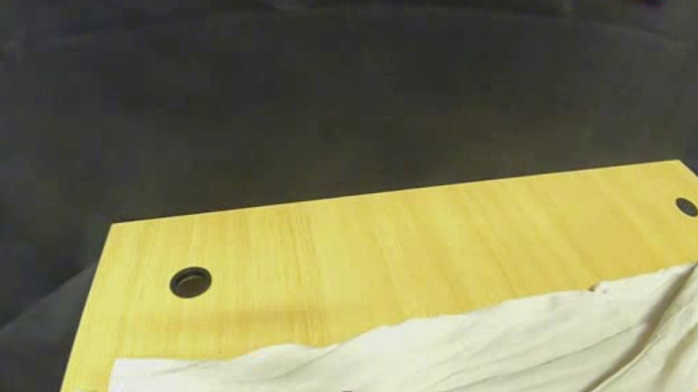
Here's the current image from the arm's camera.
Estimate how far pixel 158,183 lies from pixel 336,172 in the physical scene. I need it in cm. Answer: 24.4cm
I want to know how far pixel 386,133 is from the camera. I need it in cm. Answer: 56.0cm
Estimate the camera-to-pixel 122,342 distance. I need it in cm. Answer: 41.6cm
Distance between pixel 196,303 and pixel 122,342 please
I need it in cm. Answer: 10.6cm
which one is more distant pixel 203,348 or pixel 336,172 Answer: pixel 336,172
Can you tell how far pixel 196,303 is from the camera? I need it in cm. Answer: 47.7cm
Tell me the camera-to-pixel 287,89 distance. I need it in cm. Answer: 47.2cm
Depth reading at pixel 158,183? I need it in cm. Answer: 52.8cm
